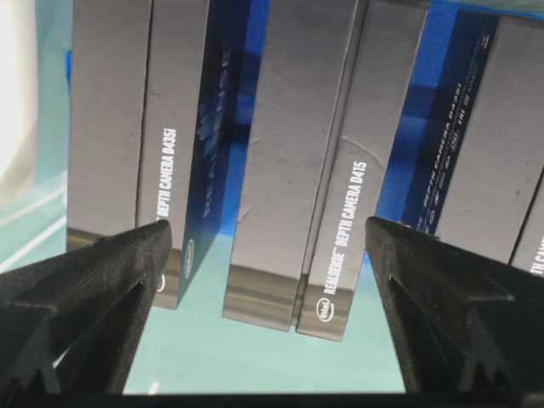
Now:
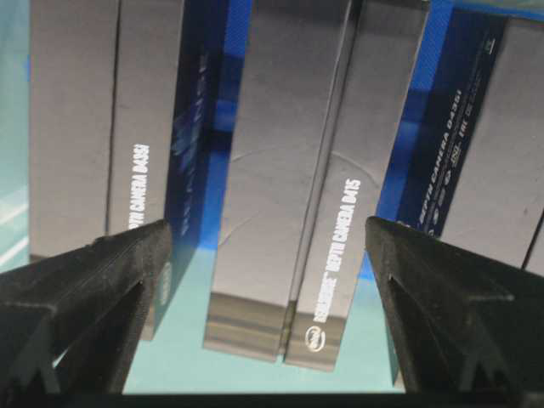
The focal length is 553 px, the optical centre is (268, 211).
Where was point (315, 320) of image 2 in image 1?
[325, 291]
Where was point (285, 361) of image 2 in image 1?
[297, 331]
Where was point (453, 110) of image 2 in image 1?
[454, 102]
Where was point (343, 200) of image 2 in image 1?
[351, 180]
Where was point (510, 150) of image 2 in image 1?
[503, 135]
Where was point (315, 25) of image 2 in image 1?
[326, 21]
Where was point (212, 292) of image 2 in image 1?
[231, 265]
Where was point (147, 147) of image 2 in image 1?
[174, 131]
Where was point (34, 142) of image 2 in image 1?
[74, 126]
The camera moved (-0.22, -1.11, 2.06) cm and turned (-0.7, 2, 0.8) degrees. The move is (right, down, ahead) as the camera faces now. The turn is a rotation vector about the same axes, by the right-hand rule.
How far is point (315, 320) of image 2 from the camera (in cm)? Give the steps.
In image 1: (325, 291)
Lens distortion: small
With the camera's turn undone = (325, 291) rotated by (0.7, -2, -0.8) degrees = (307, 283)
Disparity in y = 283 − 320 = -37 px
Pixels from centre = 283 − 211 = 72 px
Depth = (focal length × move down − pixels from centre × move ahead) / disparity = (553 × (-1.11) − 72 × 2.06) / (-37) = (-613.83 − 148.32) / (-37) = -762.15 / (-37) = 20.6 cm
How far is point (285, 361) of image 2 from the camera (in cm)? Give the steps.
In image 1: (297, 331)
Lens distortion: small
With the camera's turn undone = (297, 331) rotated by (0.7, -2, -0.8) degrees = (279, 324)
Disparity in y = 324 − 361 = -37 px
Pixels from centre = 324 − 211 = 113 px
Depth = (focal length × move down − pixels from centre × move ahead) / disparity = (553 × (-1.11) − 113 × 2.06) / (-37) = (-613.83 − 232.78) / (-37) = -846.61 / (-37) = 22.9 cm
